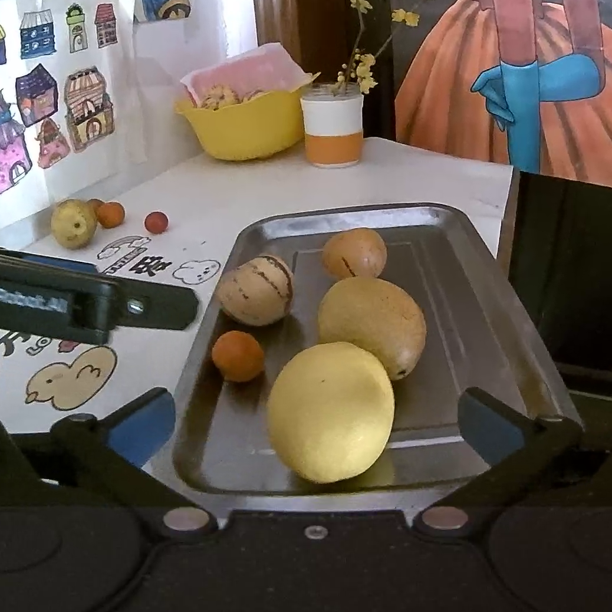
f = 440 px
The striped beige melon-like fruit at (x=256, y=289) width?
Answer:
~4.9 cm.
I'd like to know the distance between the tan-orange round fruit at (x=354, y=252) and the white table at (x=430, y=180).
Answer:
~26.7 cm.
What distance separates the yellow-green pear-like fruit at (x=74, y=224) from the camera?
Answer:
~40.4 cm.
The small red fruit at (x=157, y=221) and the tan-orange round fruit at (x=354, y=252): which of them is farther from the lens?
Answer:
The small red fruit.
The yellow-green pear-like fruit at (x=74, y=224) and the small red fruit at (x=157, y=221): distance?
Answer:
~9.0 cm.
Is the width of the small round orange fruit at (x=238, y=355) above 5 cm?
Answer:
Nope.
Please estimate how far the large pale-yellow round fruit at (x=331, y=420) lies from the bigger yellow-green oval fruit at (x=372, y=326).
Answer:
~6.7 cm.
